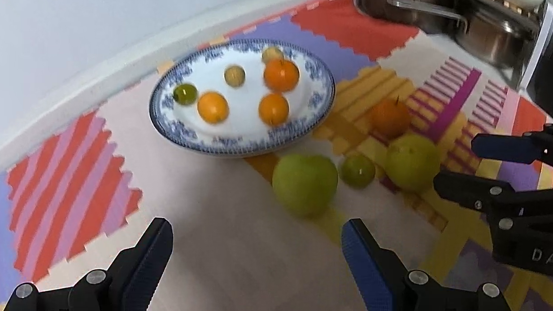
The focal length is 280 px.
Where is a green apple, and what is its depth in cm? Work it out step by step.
Location: (305, 185)
Edges: (272, 186), (337, 186)
Apparent span = 337 - 272 = 65 px
Real span ~ 4.8 cm
Depth = focal length * real span / apparent span = 280 * 4.8 / 65 = 20.7 cm
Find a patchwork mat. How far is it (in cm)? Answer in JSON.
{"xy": [72, 178], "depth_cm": 26.3}
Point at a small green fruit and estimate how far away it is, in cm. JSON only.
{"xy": [358, 170], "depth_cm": 21.5}
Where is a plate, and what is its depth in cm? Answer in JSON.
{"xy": [319, 88], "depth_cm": 30.6}
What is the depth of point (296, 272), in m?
0.186
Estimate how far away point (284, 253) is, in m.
0.197
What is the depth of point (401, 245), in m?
0.188
